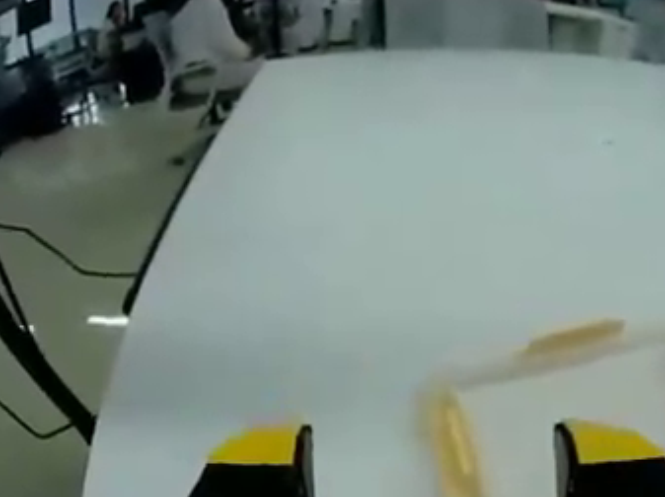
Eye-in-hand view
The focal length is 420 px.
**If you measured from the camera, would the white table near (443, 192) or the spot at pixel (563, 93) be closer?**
white table near (443, 192)

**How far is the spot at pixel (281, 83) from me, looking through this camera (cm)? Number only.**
75.2

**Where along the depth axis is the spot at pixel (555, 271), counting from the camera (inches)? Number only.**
10.6

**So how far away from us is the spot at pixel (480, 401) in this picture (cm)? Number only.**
20.3

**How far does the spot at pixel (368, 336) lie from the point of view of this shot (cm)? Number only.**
25.2

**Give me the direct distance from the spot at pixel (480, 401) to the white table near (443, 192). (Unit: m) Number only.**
0.219

